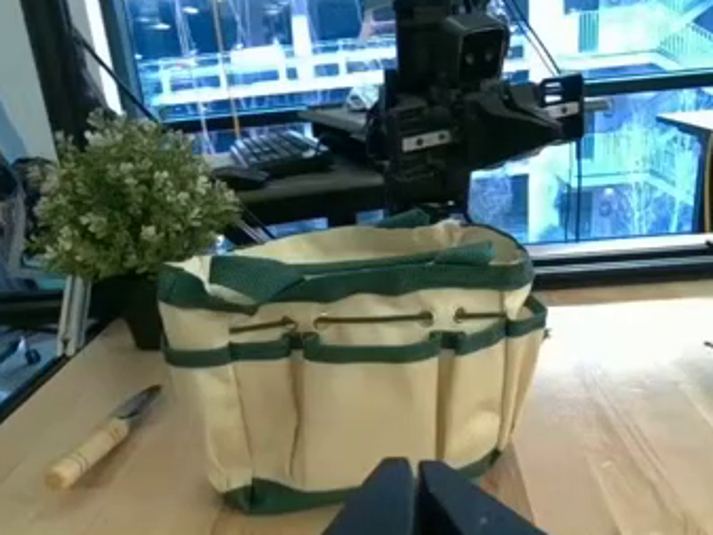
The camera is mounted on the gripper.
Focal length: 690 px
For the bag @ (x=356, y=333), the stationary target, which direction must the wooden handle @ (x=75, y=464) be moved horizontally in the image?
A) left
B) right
B
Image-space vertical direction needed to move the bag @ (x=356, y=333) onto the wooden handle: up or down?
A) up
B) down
B
